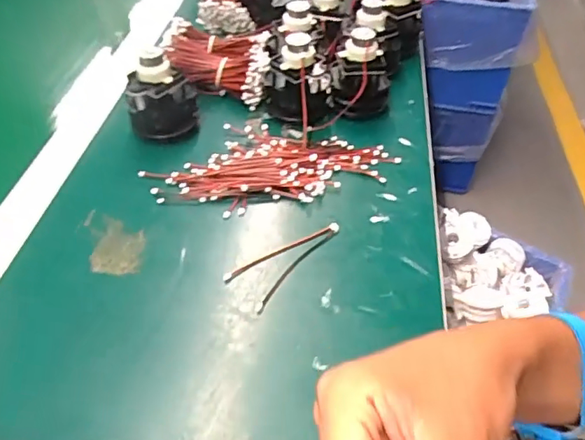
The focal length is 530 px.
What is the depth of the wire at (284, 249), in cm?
43.7
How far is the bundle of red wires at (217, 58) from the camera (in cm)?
60.0
